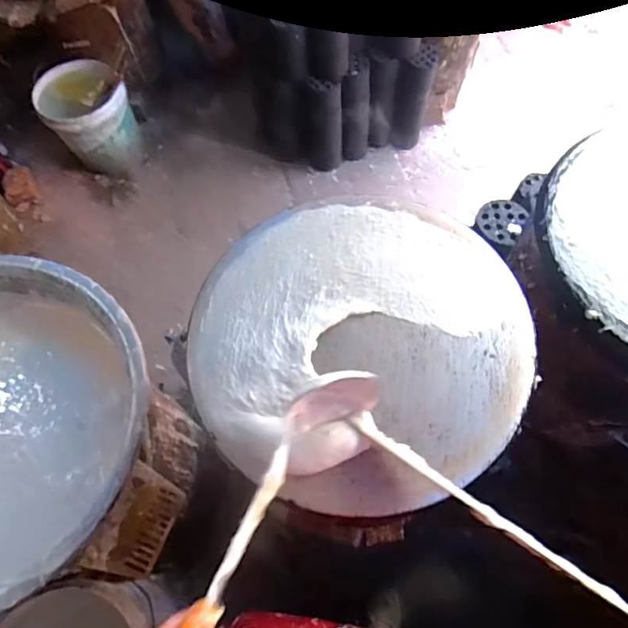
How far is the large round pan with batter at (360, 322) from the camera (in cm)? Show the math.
Edge pixels: (186, 357), (536, 357)
Physical size ≈ 38.6 cm
Size in the image = 536 − 186 = 350 px
Focal length ≈ 500 px
Distance = focal length × physical size ÷ size in the image = 500 × 38.6 ÷ 350 = 55.1 cm
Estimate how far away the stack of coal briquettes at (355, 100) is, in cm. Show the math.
Edge pixels: (355, 53), (355, 160)
Physical size ≈ 33.2 cm
Size in the image = 160 − 53 = 107 px
Distance = focal length × physical size ÷ size in the image = 500 × 33.2 ÷ 107 = 155.1 cm
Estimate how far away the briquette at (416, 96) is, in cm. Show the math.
Edge pixels: (424, 44), (398, 149)
Physical size ≈ 34.3 cm
Size in the image = √((424 − 398)² + (149 − 44)²) = 108 px
Distance = focal length × physical size ÷ size in the image = 500 × 34.3 ÷ 108 = 158.8 cm
